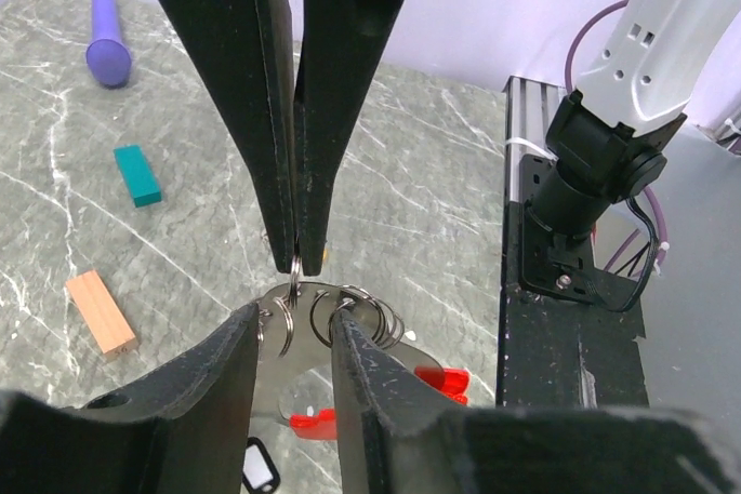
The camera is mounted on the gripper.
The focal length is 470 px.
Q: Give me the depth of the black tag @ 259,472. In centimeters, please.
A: 30.5 cm
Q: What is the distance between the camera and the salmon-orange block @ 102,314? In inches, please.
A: 13.8 in
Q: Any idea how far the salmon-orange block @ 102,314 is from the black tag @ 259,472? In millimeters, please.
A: 164 mm
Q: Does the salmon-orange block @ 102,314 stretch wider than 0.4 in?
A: Yes
